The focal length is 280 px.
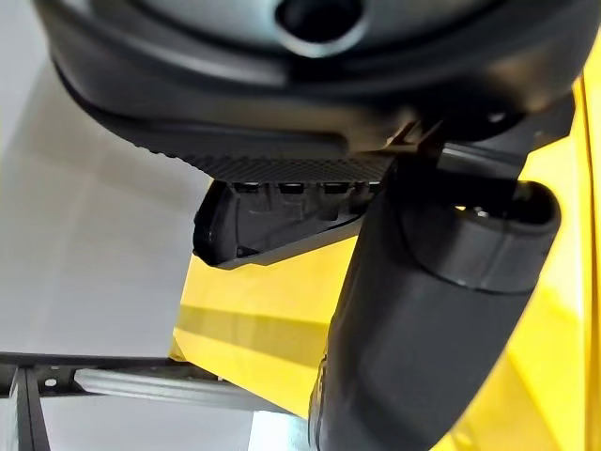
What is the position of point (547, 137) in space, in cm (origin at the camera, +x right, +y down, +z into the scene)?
(4.4, -1.9, 5.4)

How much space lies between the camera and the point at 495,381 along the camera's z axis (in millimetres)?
153

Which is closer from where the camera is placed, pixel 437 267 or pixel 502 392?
pixel 437 267

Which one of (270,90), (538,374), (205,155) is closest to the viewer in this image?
(270,90)

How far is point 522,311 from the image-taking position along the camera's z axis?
6.1 centimetres

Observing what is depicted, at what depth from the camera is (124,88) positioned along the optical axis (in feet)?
0.160

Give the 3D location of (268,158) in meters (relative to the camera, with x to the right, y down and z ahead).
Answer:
(-0.012, -0.020, 0.073)

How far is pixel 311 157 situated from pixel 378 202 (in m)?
0.020

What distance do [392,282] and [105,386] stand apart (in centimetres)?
60.1

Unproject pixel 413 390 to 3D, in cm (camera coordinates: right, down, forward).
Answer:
(2.5, 3.9, 7.2)

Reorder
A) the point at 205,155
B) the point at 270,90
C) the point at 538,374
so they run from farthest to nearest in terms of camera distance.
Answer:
the point at 538,374 > the point at 205,155 > the point at 270,90

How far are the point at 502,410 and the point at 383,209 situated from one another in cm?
15.1

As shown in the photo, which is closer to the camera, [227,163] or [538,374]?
[227,163]

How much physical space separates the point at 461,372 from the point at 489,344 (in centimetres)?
1.0

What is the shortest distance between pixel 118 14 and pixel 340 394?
0.095 meters

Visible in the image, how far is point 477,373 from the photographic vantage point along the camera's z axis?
0.069 metres

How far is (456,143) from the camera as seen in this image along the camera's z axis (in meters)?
0.054

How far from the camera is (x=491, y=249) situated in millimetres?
54

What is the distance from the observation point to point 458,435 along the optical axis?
0.514ft

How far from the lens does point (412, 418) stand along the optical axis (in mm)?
76

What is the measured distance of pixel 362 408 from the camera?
0.079 meters

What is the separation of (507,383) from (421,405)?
11.2 cm

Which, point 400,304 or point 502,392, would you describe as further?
point 502,392
